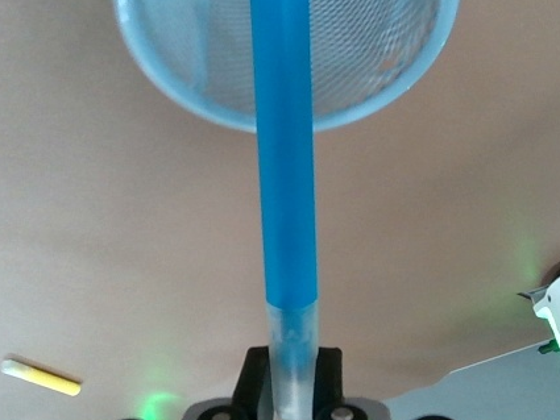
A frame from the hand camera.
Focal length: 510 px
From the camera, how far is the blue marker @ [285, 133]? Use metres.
The blue marker @ [285, 133] sits about 0.129 metres away.
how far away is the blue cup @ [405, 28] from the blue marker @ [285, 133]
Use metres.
0.060 metres
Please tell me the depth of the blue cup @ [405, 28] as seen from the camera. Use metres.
0.156 metres from the camera.
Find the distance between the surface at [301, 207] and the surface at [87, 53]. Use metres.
I get 0.180 metres.
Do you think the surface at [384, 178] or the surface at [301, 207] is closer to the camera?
The surface at [301, 207] is nearer the lens.
